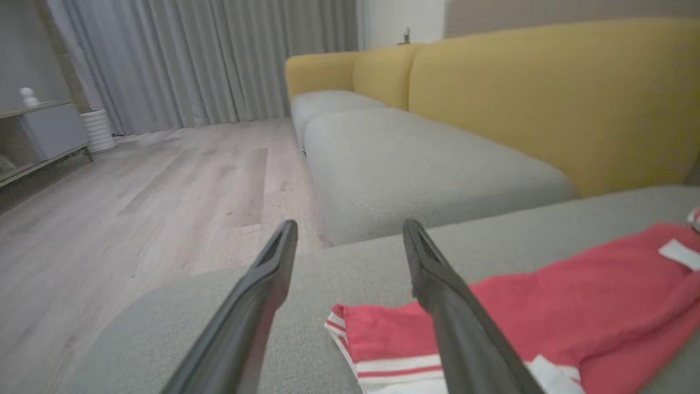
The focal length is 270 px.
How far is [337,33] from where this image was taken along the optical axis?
123.86 inches

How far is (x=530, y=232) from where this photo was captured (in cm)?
37.4

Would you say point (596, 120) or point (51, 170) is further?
point (51, 170)

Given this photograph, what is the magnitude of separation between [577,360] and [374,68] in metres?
2.063

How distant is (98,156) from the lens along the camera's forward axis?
226.6 cm

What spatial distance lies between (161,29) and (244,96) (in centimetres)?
100.9

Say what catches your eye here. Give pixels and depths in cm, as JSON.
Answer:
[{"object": "wooden floor", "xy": [136, 197], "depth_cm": 146.7}, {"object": "garment", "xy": [575, 295], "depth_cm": 24.5}]

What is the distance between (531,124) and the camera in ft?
2.510

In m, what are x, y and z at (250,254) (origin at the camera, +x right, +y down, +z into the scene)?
(-0.357, 0.164, 0.961)

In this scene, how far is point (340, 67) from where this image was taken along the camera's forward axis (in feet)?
8.099

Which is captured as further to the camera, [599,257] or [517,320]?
[599,257]

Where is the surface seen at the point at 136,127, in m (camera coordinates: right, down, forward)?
(-2.432, -0.925, 2.974)

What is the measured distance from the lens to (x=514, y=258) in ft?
1.057

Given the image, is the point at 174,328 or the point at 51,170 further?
the point at 51,170

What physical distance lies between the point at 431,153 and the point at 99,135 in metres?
2.979

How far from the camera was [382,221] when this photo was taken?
53.2 cm

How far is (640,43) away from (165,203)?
1810mm

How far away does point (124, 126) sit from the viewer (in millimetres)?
2938
